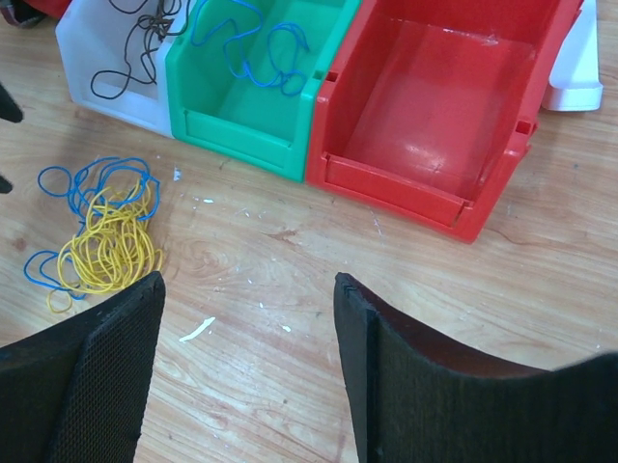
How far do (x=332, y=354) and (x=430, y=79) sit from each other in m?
0.225

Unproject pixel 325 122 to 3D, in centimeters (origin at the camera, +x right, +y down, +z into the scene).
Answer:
(1.0, -7.0, 26.9)

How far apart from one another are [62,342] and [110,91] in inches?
12.75

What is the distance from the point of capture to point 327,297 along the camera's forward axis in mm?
308

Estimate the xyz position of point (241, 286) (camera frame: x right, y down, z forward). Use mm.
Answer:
(-53, 43, 322)

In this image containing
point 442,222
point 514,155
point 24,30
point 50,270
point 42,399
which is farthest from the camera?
point 24,30

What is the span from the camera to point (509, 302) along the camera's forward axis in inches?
11.31

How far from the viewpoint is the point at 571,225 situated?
29.3cm

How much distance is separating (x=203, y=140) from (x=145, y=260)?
4.37 inches

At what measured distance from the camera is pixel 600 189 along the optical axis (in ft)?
0.970

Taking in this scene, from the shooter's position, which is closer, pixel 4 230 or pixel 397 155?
pixel 397 155

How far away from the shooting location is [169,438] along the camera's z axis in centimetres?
30.1

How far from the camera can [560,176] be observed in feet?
0.992

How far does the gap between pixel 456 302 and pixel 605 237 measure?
0.335ft

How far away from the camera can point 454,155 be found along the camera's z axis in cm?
31.8

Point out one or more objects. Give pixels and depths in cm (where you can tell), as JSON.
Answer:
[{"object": "yellow cable", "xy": [107, 253]}, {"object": "blue cable", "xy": [249, 72]}, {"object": "green bin", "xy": [246, 124]}, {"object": "red bin", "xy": [431, 124], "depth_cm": 32.7}, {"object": "white bin", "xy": [88, 58], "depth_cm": 35.3}]

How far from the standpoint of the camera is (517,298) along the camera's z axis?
0.287 metres
